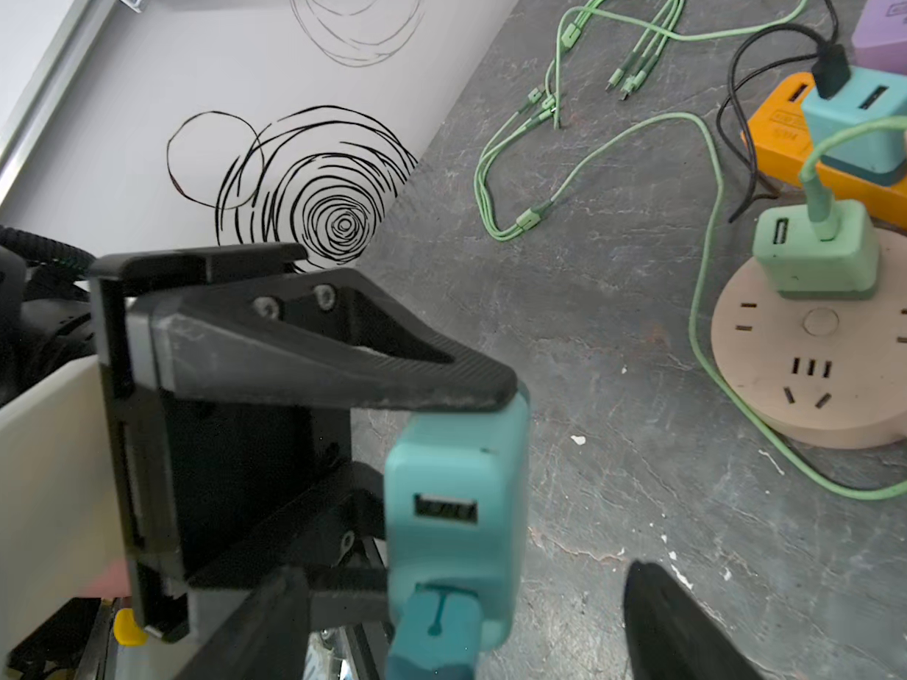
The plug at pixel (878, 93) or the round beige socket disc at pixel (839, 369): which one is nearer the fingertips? The round beige socket disc
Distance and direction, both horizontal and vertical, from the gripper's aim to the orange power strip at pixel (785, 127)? 7.7 inches to the right, 1.7 inches up
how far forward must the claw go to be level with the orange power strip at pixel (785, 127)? 9.5 inches
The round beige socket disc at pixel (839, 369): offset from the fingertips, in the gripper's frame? 6.9 inches to the right, 1.5 inches down, 4.9 inches forward
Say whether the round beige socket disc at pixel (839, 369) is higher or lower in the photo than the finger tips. Higher
